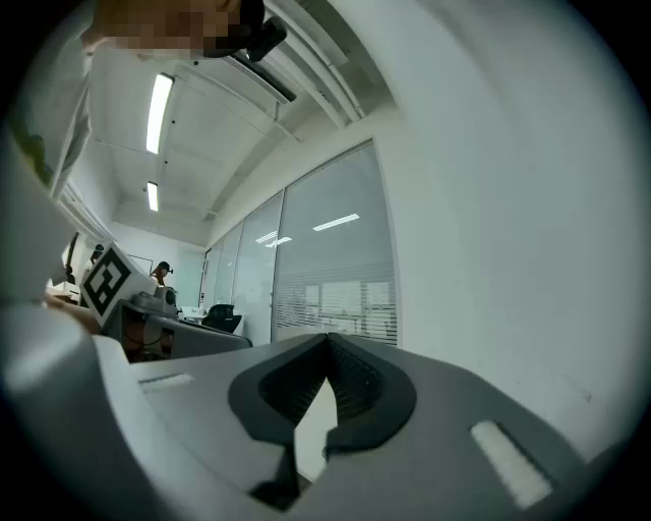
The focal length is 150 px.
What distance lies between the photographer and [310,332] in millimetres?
1034

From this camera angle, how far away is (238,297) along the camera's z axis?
189.7 centimetres

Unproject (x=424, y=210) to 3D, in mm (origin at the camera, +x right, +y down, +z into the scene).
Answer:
(490, -240, 680)

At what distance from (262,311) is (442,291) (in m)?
1.474

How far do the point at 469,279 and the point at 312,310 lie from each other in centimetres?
93.6

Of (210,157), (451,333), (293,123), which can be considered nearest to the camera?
(451,333)

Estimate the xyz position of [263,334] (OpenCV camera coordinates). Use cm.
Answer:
(-61.7, 74.7, 134.8)

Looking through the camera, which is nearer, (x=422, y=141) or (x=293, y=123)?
(x=422, y=141)

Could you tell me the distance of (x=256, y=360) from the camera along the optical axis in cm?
6.8

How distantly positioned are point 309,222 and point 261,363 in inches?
48.77

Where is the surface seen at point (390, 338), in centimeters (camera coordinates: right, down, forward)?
(32.3, 41.5, 70.6)

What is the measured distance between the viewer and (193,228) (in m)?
4.405

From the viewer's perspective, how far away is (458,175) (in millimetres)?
577

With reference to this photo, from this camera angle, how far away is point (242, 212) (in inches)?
96.98

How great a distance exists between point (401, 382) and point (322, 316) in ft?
3.293

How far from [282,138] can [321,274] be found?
230.4cm

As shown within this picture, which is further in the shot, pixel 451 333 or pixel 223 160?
pixel 223 160

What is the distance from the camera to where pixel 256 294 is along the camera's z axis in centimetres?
156.0

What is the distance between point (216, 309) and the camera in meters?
1.371

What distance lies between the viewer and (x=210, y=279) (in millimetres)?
3423

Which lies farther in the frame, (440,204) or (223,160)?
(223,160)

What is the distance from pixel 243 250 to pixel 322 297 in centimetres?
161.0

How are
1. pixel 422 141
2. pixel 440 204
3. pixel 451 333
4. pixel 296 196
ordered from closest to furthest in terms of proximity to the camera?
pixel 451 333 → pixel 440 204 → pixel 422 141 → pixel 296 196
